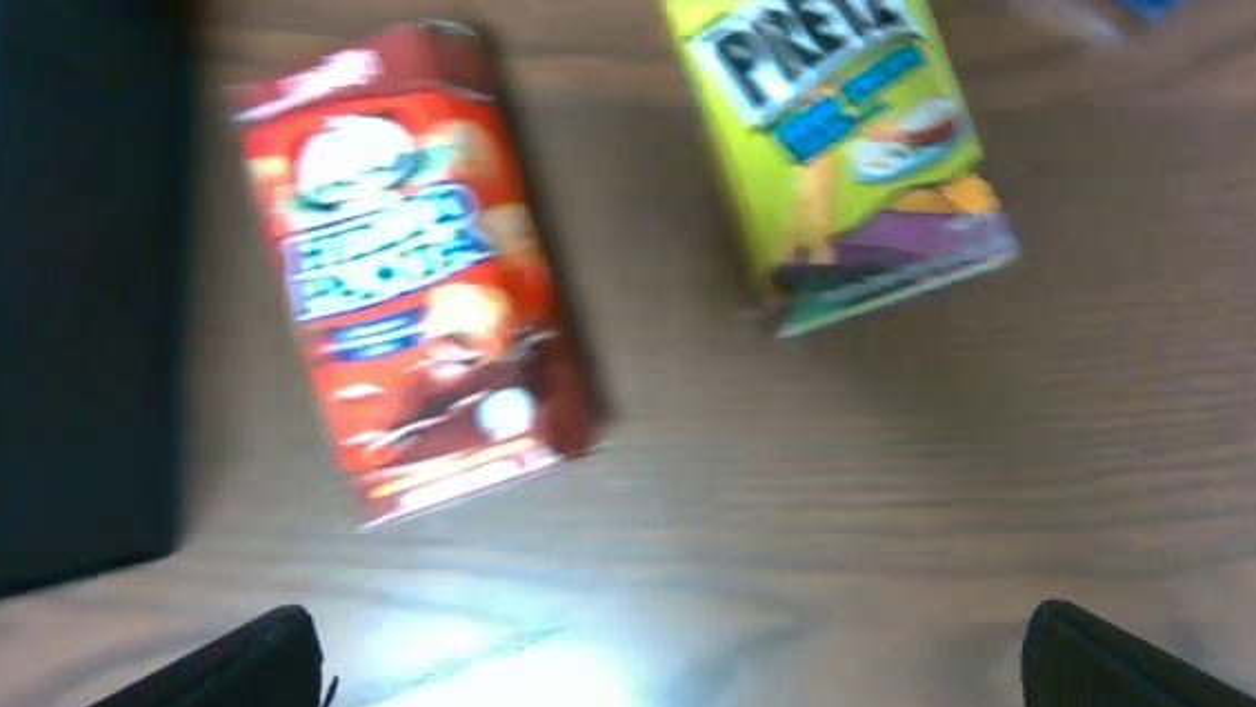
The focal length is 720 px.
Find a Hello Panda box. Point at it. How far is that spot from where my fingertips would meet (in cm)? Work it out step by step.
Where the fingertips would meet: pixel (659, 661), depth ~ 9.5 cm
Hello Panda box: pixel (379, 147), depth ~ 21.0 cm
Ahead = object depth - fingertip depth = 21.0 - 9.5 = 11.5 cm
Right of the fingertips ~ -8.2 cm
Down from the fingertips ~ -10.8 cm
Straight-line distance = sqrt(ahead**2 + right**2 + down**2) = sqrt(11.5**2 + (-8.2)**2 + (-10.8)**2) = 17.8 cm
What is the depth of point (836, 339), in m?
0.249
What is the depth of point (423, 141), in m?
0.210
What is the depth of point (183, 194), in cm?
25.3
